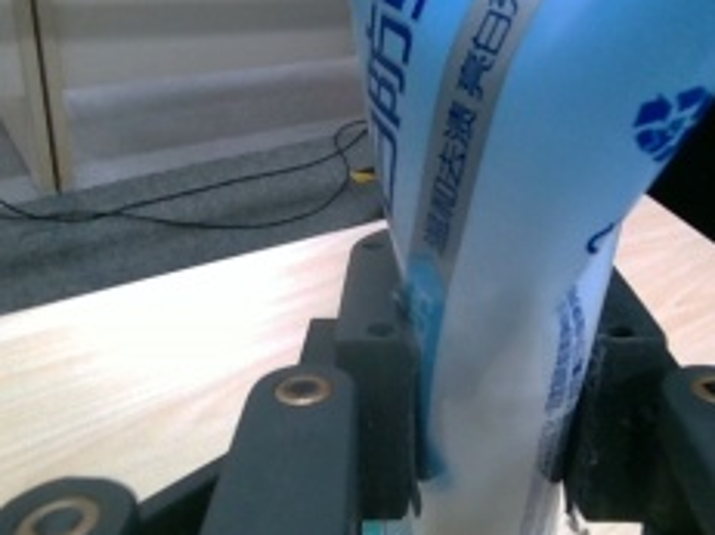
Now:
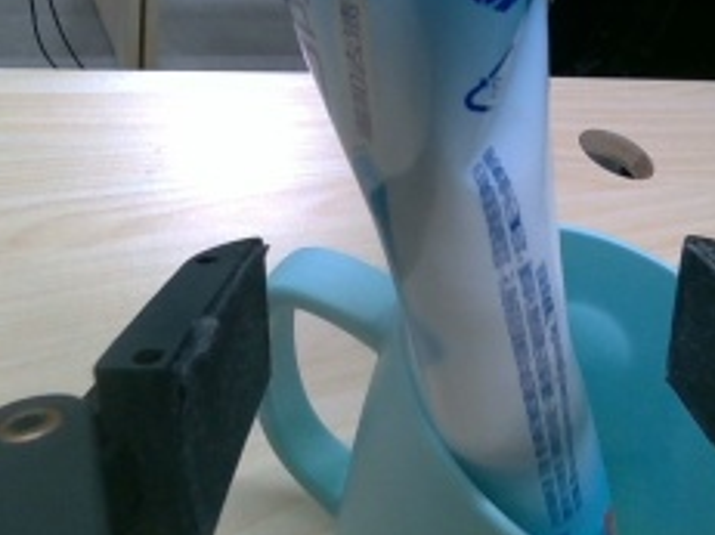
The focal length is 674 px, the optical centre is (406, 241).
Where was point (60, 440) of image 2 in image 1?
on the gripper
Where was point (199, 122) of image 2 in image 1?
[92, 350]
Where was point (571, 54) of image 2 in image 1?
hidden
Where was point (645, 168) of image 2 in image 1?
hidden
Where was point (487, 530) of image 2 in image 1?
out of view
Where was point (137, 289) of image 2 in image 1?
out of view
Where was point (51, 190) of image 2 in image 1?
out of view
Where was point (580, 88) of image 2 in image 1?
hidden
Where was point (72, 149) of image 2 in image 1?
out of view
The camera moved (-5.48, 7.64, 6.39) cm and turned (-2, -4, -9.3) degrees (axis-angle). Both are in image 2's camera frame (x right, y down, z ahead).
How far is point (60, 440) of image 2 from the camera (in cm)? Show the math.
Match in image 1: it moves with the camera, so can't triangulate
Depth by eye ≈ 6.2 cm
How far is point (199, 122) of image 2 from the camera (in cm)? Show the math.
Match in image 1: (92, 350)
Lens distortion: small
Corrected for the turn = (92, 350) rotated by (2, 4, 9.3) degrees = (137, 277)
Parallax in y = 277 − 122 = 155 px
Pixels from centre = 277 − 241 = 36 px
Depth = (focal length × move down − pixels from centre × move ahead) / parallax = (674 × 7.64 − 36 × 6.39) / 155 = (5149.36 − 230.04) / 155 = 4919.32 / 155 = 31.7 cm
